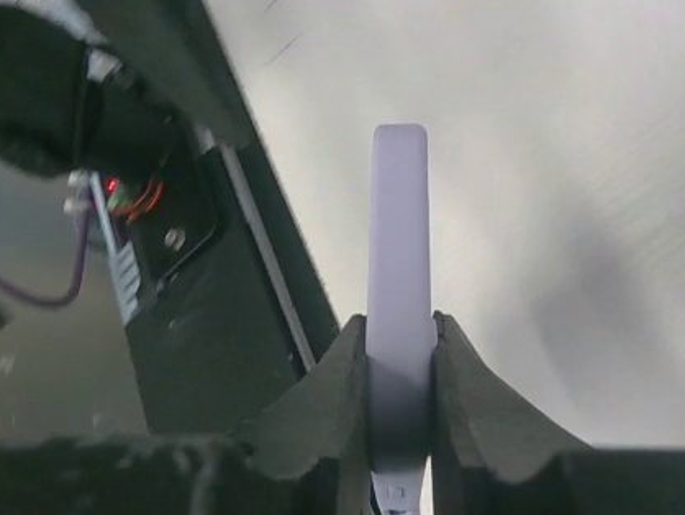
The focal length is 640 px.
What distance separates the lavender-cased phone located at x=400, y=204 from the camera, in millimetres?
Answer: 129
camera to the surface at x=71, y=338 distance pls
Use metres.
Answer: 0.519
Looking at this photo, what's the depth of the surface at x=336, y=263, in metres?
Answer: 0.371
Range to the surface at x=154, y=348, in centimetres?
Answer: 45.1
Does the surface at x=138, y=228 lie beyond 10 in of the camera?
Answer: Yep.
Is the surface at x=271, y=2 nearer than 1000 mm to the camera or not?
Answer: Yep.
